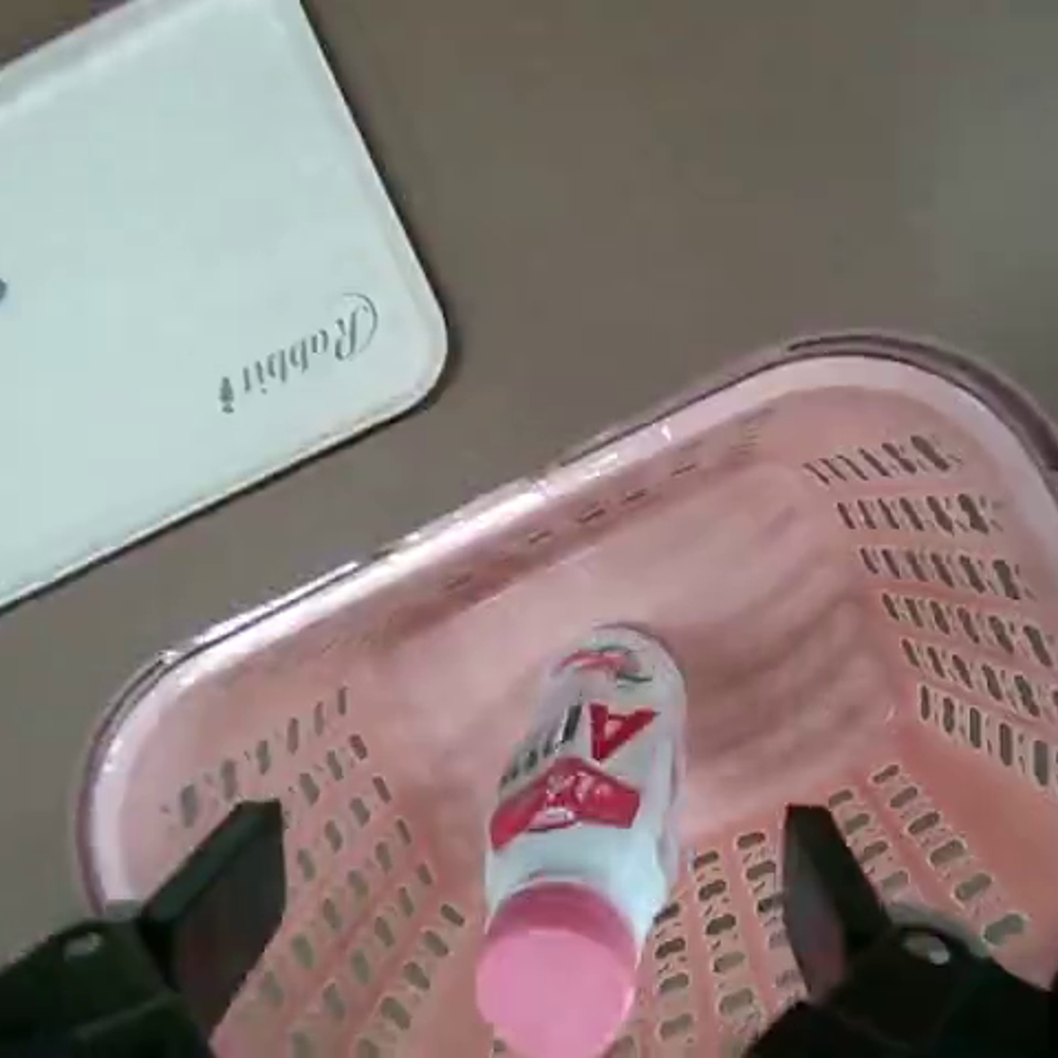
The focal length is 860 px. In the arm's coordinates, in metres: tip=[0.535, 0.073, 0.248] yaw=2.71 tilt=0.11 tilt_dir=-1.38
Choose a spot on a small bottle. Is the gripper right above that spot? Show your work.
Small bottle: pixel (585, 825)
Where the gripper would land: (599, 656)
Gap right in the picture ≈ 0.005 m
Gap up in the picture ≈ -0.018 m
Picture right, in the arm's axes = (cos(yaw), sin(yaw)) = (cos(2.71), sin(2.71)) = (-0.908, 0.418)
Picture up, in the arm's axes = (-sin(yaw), cos(yaw)) = (-0.418, -0.908)
Move = gap right * picture right + gap up * picture up = 0.005 * (-0.908, 0.418) + (-0.018) * (-0.418, -0.908) = (0.003, 0.018) m
Goal = tip + move = (0.535, 0.073) + (0.003, 0.018) = (0.538, 0.091) m
Length of the move = sqrt(0.003^2 + 0.018^2) = 0.018 m
Lined up (within 0.02 m)? 0.018 < 0.02, so yes
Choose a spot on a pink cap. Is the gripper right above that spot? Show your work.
Pink cap: pixel (554, 979)
Where the gripper would land: (599, 656)
Gap right in the picture ≈ 0.002 m
Gap up in the picture ≈ -0.035 m
Picture right, in the arm's axes = (cos(yaw), sin(yaw)) = (cos(2.71), sin(2.71)) = (-0.908, 0.418)
Picture up, in the arm's axes = (-sin(yaw), cos(yaw)) = (-0.418, -0.908)
Move = gap right * picture right + gap up * picture up = 0.002 * (-0.908, 0.418) + (-0.035) * (-0.418, -0.908) = (0.013, 0.033) m
Goal = tip + move = (0.535, 0.073) + (0.013, 0.033) = (0.548, 0.106) m
Length of the move = sqrt(0.013^2 + 0.033^2) = 0.035 m
Lined up (within 0.02 m)? 0.035 >= 0.02, so no
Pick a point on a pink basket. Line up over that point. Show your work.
Pink basket: pixel (858, 534)
Where the gripper would land: (599, 656)
Gap right in the picture ≈ 0.106 m
Gap up in the picture ≈ 0.044 m
Picture right, in the arm's axes = (cos(yaw), sin(yaw)) = (cos(2.71), sin(2.71)) = (-0.908, 0.418)
Picture up, in the arm's axes = (-sin(yaw), cos(yaw)) = (-0.418, -0.908)
Move = gap right * picture right + gap up * picture up = 0.106 * (-0.908, 0.418) + 0.044 * (-0.418, -0.908) = (-0.115, 0.004) m
Goal = tip + move = (0.535, 0.073) + (-0.115, 0.004) = (0.420, 0.077) m
Length of the move = sqrt((-0.115)^2 + 0.004^2) = 0.115 m
Lined up before moving (within 0.02 m)? 0.115 >= 0.02, so no
